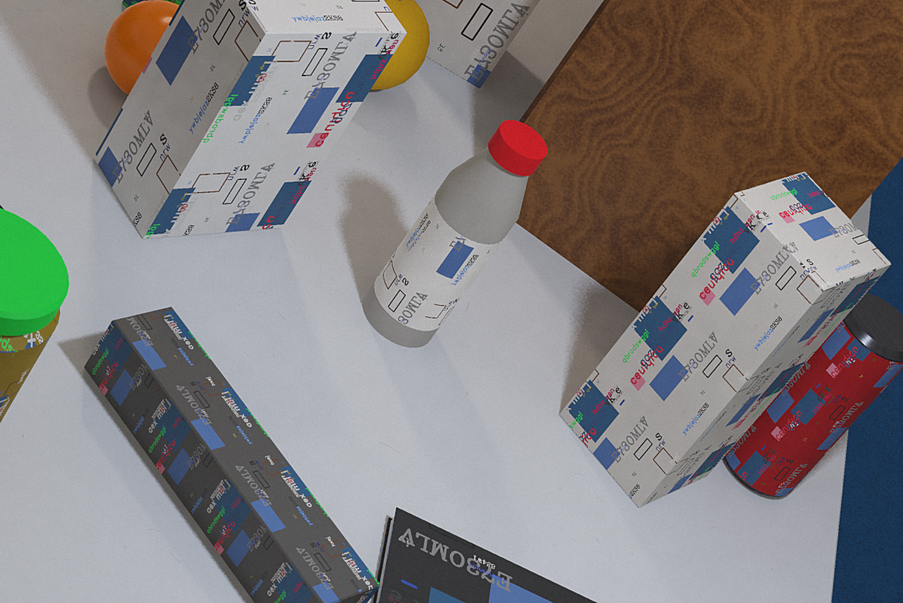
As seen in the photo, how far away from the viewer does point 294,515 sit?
1183 mm

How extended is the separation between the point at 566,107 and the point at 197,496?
402mm

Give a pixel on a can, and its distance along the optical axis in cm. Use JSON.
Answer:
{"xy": [821, 399], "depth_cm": 140.3}

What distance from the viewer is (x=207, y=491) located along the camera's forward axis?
1191 mm

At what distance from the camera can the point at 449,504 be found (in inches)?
51.45

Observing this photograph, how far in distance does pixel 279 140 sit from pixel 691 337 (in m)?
0.253

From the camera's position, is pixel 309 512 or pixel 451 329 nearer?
pixel 309 512

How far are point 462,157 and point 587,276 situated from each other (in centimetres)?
11.2

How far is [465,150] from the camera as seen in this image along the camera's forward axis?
61.16 inches

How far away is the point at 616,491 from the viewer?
1.388 meters

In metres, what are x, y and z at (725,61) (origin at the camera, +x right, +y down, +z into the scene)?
(0.162, -0.141, 1.423)

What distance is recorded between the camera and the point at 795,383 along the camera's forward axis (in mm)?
1411

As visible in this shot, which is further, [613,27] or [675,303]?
[613,27]

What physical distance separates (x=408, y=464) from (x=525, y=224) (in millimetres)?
261

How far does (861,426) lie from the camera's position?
3083mm

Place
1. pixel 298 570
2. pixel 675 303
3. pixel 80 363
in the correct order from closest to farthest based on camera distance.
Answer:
pixel 298 570
pixel 80 363
pixel 675 303

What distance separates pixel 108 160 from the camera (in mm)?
1348

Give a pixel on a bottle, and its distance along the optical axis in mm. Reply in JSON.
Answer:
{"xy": [453, 238], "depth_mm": 1330}

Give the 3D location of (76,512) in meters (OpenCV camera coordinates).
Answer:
(-0.181, 0.102, 1.166)
